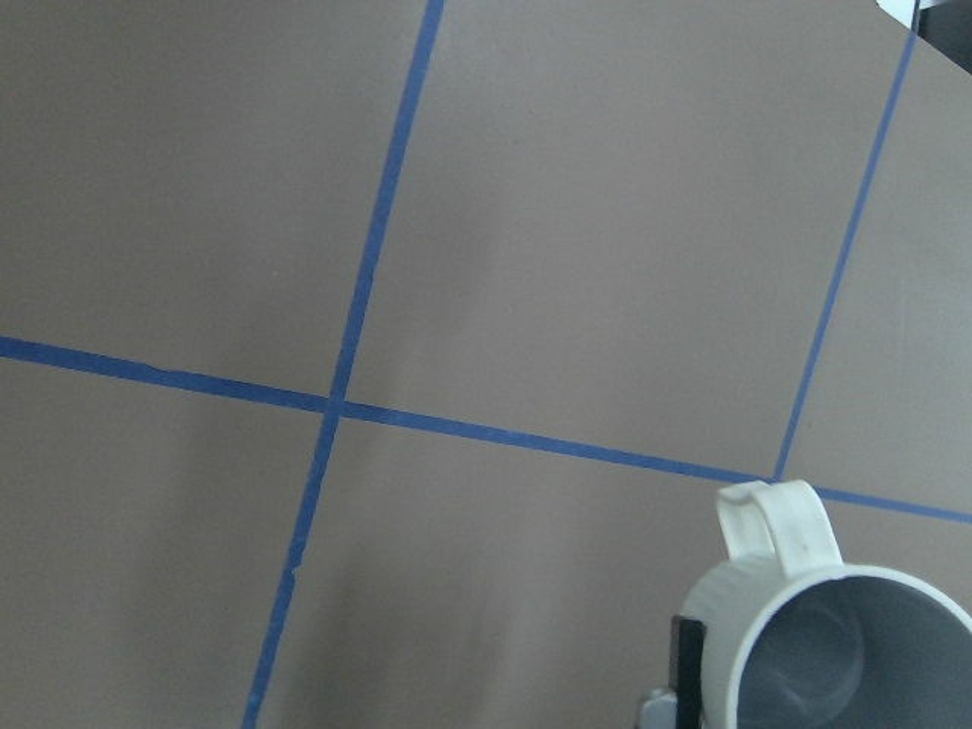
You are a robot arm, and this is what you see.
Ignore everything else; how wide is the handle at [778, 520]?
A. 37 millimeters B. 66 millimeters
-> A. 37 millimeters
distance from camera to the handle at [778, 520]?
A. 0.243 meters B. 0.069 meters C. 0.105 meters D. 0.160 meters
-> A. 0.243 meters
